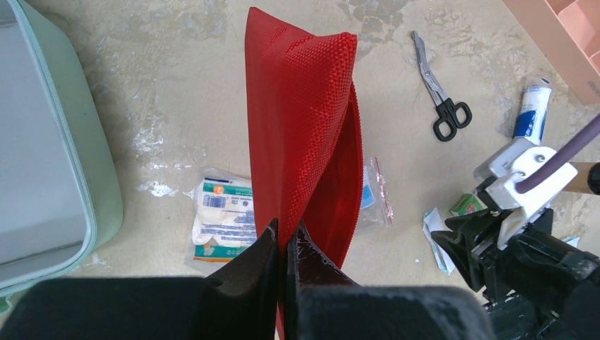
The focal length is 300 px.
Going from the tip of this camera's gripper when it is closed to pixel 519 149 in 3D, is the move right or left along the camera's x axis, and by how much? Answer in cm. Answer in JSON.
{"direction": "right", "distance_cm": 16.1}

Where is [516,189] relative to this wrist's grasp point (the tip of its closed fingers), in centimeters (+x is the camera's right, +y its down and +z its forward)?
(15.1, -1.4, 5.5)

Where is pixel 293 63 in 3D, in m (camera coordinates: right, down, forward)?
(-0.003, -0.034, 0.095)

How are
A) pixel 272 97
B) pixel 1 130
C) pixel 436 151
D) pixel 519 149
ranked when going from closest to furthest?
pixel 272 97 < pixel 519 149 < pixel 1 130 < pixel 436 151

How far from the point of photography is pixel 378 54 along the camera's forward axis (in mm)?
373

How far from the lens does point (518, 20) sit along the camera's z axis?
1.404ft

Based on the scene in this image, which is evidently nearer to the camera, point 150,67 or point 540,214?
point 540,214

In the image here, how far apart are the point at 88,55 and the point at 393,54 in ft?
1.094

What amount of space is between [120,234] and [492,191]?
0.338m

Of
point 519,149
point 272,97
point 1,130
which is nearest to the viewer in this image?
point 272,97

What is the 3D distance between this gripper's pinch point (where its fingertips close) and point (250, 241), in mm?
202

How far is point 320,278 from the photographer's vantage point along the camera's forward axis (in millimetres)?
81

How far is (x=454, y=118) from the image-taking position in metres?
0.401

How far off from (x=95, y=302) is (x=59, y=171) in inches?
12.92

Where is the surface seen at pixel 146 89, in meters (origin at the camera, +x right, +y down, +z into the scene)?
(-0.160, -0.084, 0.306)

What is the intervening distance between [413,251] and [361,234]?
82 mm

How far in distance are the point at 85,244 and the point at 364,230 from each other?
28.6cm

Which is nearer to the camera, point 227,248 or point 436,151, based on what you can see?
point 227,248

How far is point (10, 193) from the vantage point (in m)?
0.275

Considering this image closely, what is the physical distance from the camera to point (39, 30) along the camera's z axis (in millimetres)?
227

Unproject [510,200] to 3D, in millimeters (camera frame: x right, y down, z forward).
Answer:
(142, 19, 207)

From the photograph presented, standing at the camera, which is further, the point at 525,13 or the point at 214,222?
the point at 525,13

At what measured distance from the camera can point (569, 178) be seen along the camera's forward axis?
20.6cm

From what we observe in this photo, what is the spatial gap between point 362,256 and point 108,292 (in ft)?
1.226

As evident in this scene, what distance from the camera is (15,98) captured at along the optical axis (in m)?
0.272

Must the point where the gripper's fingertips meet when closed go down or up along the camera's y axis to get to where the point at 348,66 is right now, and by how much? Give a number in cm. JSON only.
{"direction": "up", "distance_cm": 5.5}

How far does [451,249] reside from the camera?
0.334 metres
